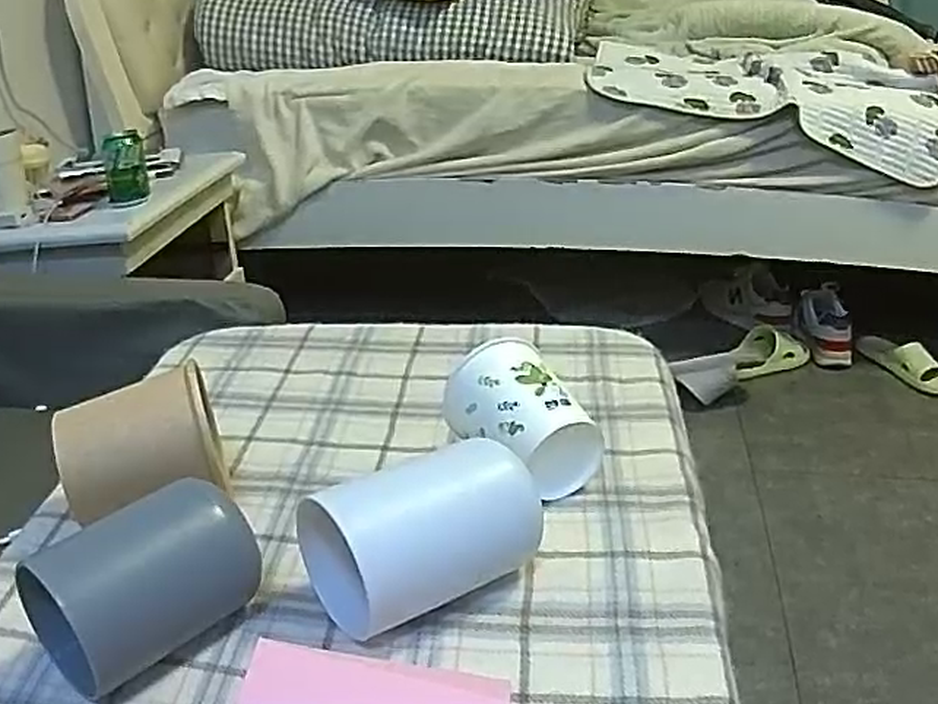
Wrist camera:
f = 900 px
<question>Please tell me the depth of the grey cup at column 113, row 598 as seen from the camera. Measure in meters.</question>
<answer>Looks like 0.370 meters.</answer>
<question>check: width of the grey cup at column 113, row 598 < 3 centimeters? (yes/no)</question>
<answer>No</answer>
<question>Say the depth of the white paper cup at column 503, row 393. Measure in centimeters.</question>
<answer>Maybe 50.0 centimeters.</answer>
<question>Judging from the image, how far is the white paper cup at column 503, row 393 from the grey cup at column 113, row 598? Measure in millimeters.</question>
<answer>Close to 244 millimeters.</answer>
